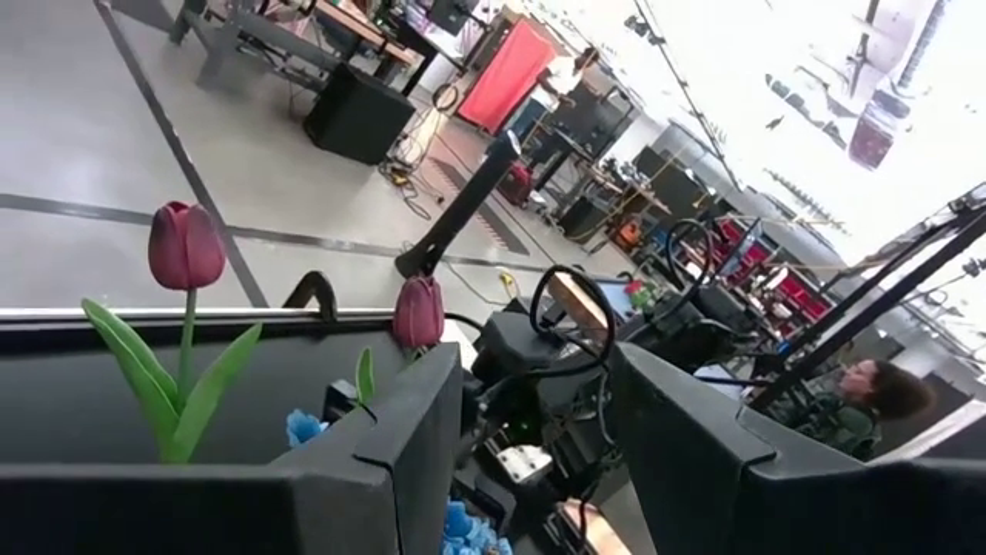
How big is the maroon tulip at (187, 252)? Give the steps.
Physical size ≈ 4.6 cm
Opposite edges: (187, 205), (187, 290)
Apparent size = 290 - 205 = 85 px
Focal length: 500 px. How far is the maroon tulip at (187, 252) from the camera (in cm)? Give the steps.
Distance = focal length × physical size / apparent size = 500 × 4.6 / 85 = 27.1 cm
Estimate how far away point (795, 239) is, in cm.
494.8
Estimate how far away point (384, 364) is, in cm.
77.9
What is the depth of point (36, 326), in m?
0.464
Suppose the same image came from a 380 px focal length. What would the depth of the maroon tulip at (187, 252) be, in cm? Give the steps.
Distance = focal length × physical size / apparent size = 380 × 4.6 / 85 = 20.6 cm
